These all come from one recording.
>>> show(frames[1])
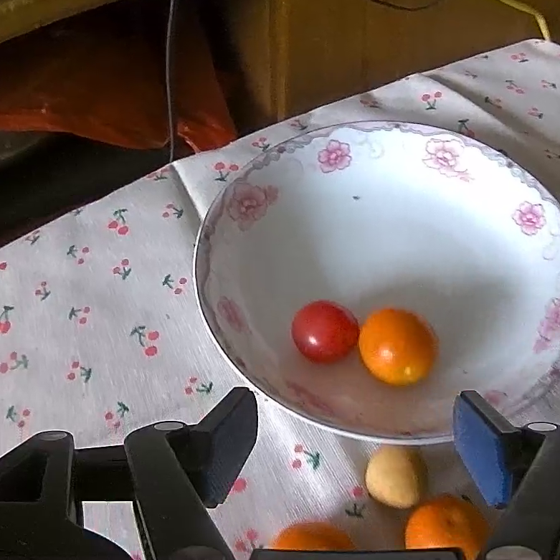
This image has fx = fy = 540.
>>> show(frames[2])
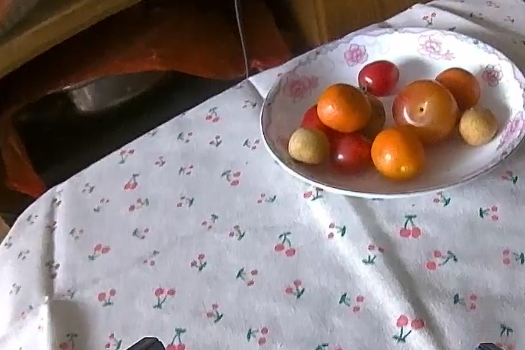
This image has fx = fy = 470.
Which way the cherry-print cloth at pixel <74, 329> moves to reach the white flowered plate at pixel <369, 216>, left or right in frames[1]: right.
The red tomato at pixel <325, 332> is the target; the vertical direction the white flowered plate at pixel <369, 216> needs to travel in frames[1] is down.
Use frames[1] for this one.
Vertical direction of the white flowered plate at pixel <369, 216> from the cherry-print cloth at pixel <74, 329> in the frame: up
